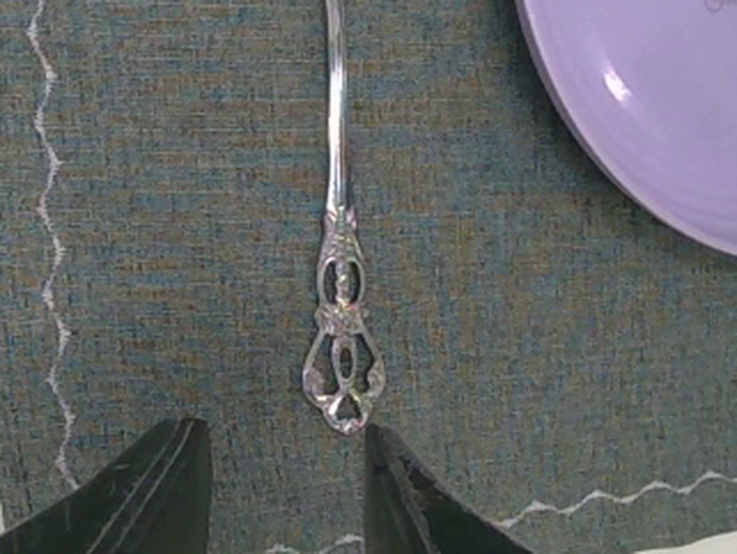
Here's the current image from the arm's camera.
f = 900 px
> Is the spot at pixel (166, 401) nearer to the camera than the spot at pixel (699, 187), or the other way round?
The spot at pixel (166, 401)
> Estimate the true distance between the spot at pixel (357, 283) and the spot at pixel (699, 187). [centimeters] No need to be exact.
12 cm
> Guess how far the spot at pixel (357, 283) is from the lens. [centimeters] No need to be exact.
27 cm
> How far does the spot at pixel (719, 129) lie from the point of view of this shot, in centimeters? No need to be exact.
31 cm
